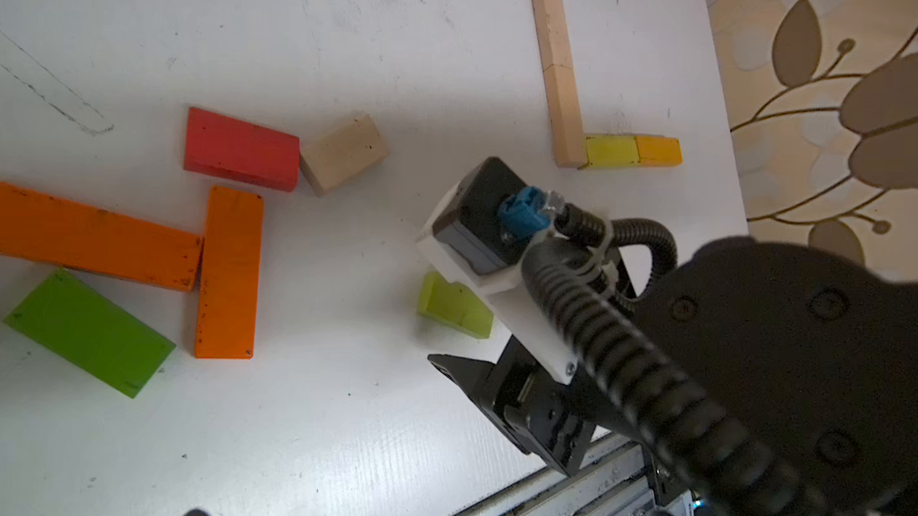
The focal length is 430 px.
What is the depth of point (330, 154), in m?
0.272
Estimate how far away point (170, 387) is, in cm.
22.4
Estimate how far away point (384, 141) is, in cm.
29.4
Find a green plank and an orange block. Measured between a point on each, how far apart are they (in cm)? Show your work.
Green plank: at (67, 317), depth ≈ 19.5 cm
Orange block: at (29, 224), depth ≈ 19.2 cm
Offset across the image ≈ 4.2 cm
Depth offset = 19.5 - 19.2 = 0.3 cm
Distance = sqrt(offset across the image^2 + depth offset^2) = sqrt(4.2^2 + 0.3^2) = 4.2 cm
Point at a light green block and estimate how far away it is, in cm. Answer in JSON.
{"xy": [451, 304], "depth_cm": 31.1}
